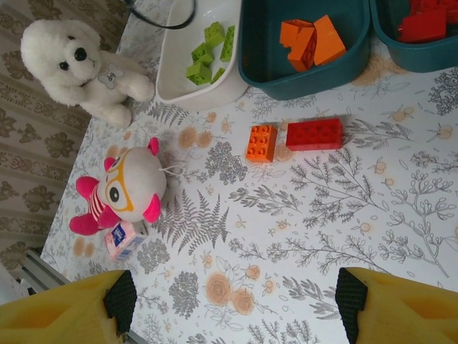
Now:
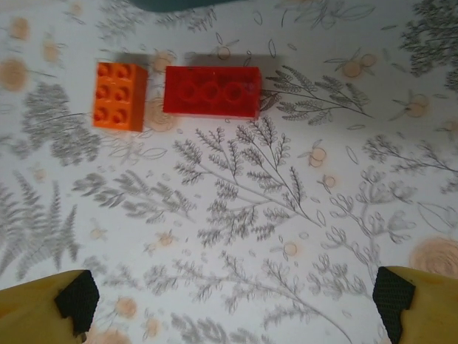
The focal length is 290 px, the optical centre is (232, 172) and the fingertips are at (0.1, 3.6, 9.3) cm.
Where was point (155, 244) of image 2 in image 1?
[275, 228]
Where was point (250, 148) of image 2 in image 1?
[336, 166]
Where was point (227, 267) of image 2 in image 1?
[322, 241]
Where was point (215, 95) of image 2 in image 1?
[315, 135]
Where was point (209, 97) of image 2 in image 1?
[311, 136]
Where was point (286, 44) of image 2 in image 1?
[357, 107]
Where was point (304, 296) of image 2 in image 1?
[377, 260]
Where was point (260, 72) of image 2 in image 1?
[341, 123]
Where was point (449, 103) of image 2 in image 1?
out of view
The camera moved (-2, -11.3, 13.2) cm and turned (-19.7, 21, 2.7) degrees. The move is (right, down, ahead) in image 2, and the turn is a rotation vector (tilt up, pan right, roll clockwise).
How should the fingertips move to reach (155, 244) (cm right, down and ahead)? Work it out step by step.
In image 1: (275, 228)
Lens distortion: small
Corrected for the turn = (275, 228) rotated by (19.7, -21, -2.7) degrees = (167, 127)
Shift in y = 127 - 244 = -117 px
Pixels from centre = 127 - 172 = -45 px
Depth = (focal length * move down - pixels from centre * move ahead) / shift = (290 * (-11.3) - (-45) * 13.2) / (-117) = (-3277 - (-594)) / (-117) = -2683 / (-117) = 22.9 cm
Right of the camera = (x - centre x) * depth / focal length = (155 - 232) * 22.9 / 290 = -6.1 cm
Down from the camera = (y - centre y) * depth / focal length = (244 - 172) * 22.9 / 290 = 5.7 cm
From the fingertips = (right, down, depth) - fingertips = (-6.1, 5.7, 22.9) - (0.1, 3.6, 9.3) = (-6.2, 2.1, 13.6) cm
If I closed now, would that point be between the fingertips? no
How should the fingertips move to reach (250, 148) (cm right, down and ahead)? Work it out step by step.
In image 1: (336, 166)
Lens distortion: small
Corrected for the turn = (336, 166) rotated by (19.7, -21, -2.7) degrees = (225, 61)
Shift in y = 61 - 148 = -87 px
Pixels from centre = 61 - 172 = -111 px
Depth = (focal length * move down - pixels from centre * move ahead) / shift = (290 * (-11.3) - (-111) * 13.2) / (-87) = (-3277 - (-1465.2)) / (-87) = -1811.8 / (-87) = 20.8 cm
Right of the camera = (x - centre x) * depth / focal length = (250 - 232) * 20.8 / 290 = 1.3 cm
Down from the camera = (y - centre y) * depth / focal length = (148 - 172) * 20.8 / 290 = -1.7 cm
From the fingertips = (right, down, depth) - fingertips = (1.3, -1.7, 20.8) - (0.1, 3.6, 9.3) = (1.2, -5.3, 11.5) cm
If I closed now, would that point be between the fingertips? no
